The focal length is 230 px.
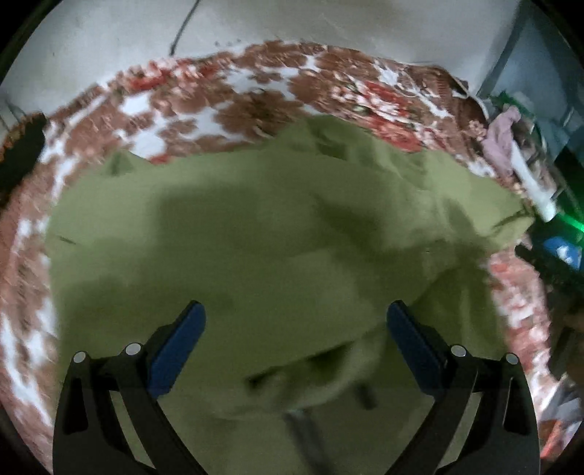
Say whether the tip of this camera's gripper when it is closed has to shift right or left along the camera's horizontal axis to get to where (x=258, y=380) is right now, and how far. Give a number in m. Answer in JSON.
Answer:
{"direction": "left", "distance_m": 0.030}

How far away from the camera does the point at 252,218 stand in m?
0.205

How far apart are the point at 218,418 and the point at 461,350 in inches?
8.23

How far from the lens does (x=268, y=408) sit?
0.143 m

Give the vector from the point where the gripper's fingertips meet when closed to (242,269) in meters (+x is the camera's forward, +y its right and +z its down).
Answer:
(0.055, -0.045, -0.011)

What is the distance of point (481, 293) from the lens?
0.776ft

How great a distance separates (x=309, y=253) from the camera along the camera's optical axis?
20.9 cm

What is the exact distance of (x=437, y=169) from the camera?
1.157 feet

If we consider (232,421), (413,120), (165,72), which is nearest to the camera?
(232,421)

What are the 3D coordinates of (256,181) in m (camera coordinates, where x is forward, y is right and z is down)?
(0.215, -0.039, -0.059)

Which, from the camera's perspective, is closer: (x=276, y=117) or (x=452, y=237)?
(x=452, y=237)

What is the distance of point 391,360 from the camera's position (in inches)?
8.28

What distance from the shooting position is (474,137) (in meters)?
0.587

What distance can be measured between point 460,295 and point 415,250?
9.6cm

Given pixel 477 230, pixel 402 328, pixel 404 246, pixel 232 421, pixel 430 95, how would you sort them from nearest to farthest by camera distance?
1. pixel 402 328
2. pixel 232 421
3. pixel 404 246
4. pixel 477 230
5. pixel 430 95

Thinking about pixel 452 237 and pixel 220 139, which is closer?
pixel 452 237

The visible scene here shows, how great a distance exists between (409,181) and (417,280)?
0.182 metres

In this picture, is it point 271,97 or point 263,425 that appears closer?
point 263,425

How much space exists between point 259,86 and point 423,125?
47.5cm

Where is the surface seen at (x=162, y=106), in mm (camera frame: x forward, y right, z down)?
(363, -296, -298)

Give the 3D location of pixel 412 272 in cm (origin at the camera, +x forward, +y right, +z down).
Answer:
(26.6, 15.4, 4.1)

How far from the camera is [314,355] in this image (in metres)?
0.171

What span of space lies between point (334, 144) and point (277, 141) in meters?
0.109

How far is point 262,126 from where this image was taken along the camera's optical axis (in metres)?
0.381

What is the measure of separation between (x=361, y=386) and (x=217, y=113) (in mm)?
514

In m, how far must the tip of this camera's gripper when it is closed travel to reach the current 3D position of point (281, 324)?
0.049

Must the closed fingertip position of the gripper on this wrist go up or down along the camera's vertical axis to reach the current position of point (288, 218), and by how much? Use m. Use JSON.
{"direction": "up", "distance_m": 0.056}
